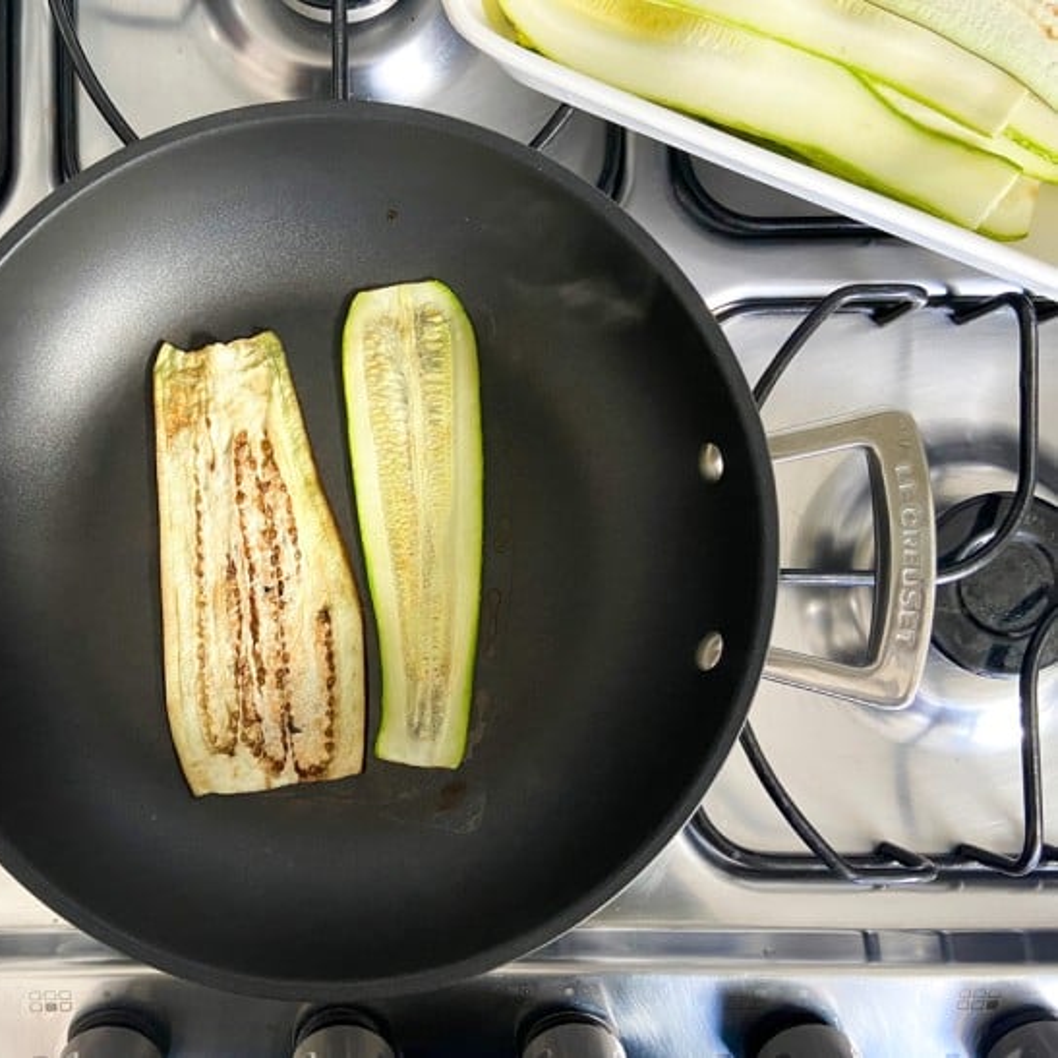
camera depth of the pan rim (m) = 0.53
